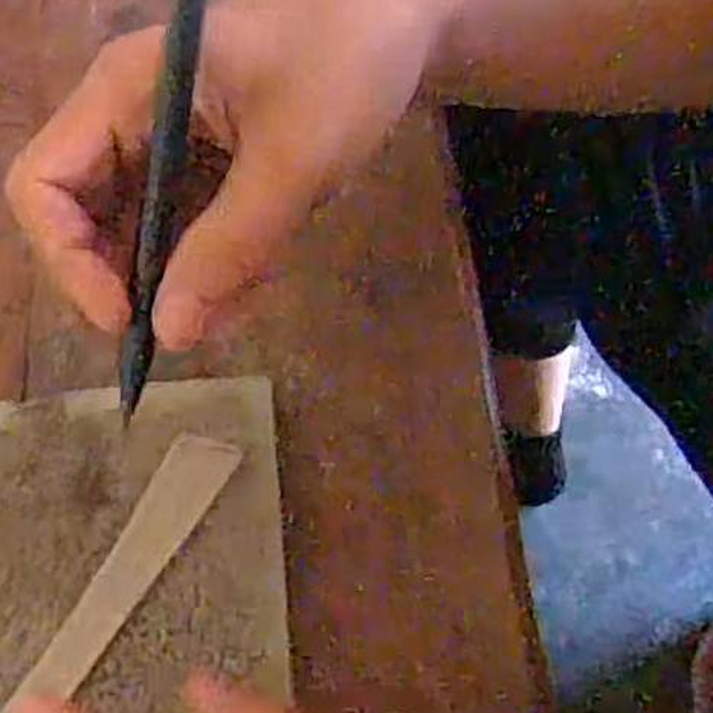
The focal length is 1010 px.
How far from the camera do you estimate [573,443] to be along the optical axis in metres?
0.799

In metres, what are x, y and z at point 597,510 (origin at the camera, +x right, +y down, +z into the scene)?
(0.182, 0.117, 0.774)

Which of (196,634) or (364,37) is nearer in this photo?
(364,37)

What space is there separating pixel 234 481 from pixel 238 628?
49mm

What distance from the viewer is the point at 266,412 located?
355 millimetres

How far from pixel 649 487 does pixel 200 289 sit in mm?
605

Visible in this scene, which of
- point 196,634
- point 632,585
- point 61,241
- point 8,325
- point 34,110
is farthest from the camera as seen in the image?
point 632,585

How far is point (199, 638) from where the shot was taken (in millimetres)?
322

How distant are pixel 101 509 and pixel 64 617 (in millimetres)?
37

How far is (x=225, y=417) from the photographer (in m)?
0.353

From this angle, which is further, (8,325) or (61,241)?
(8,325)

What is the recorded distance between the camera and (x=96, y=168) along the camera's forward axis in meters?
0.252

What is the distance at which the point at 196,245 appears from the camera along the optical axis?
0.250 meters

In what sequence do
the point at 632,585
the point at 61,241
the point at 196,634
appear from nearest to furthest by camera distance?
the point at 61,241 → the point at 196,634 → the point at 632,585

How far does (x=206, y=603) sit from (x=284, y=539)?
3.3 cm

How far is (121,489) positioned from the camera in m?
0.343

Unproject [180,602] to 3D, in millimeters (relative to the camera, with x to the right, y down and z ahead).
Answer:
(-57, 79, 328)

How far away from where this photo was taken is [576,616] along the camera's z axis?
731 millimetres

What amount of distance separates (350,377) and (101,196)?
0.454 feet

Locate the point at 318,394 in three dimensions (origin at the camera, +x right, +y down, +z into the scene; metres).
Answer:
(-0.014, 0.014, 0.363)

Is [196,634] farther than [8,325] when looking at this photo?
No

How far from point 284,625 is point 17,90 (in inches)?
9.88

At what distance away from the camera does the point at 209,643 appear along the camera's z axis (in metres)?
0.321
